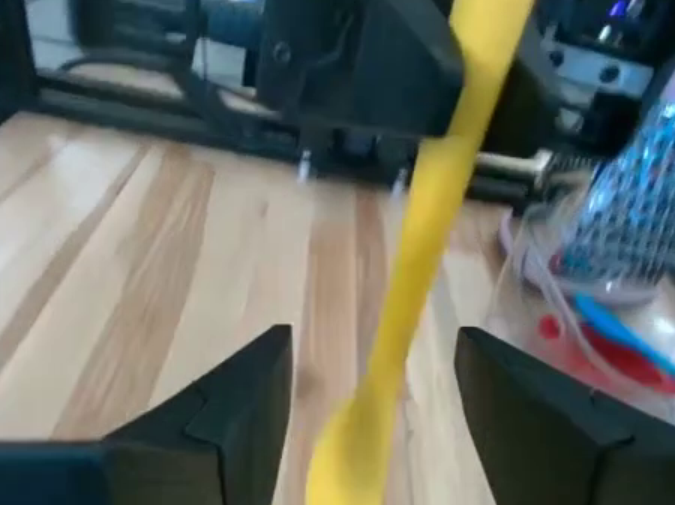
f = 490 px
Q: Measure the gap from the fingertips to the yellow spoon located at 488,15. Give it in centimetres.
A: 6.8 cm
